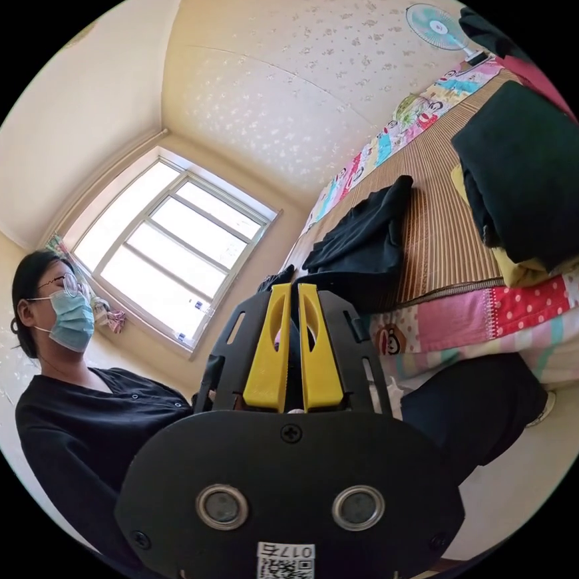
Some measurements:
* **spatial distance the spot at pixel <128, 262> to the spot at pixel <189, 136> (m):** 2.2
* **lens-to-spot at pixel <178, 209> distance (m):** 2.4
* **viewer distance to the spot at pixel <195, 291> (m):** 2.2
* **Euclidean the spot at pixel <238, 190>–the spot at pixel <191, 155> (m):** 1.0
* **the spot at pixel <238, 190>-the spot at pixel <136, 281> closer to camera:** spot at pixel <136, 281>
* **farthest of the spot at pixel <191, 155> and the spot at pixel <128, 262>:** spot at pixel <191, 155>
* **the spot at pixel <189, 136> distance to camera (m):** 2.1
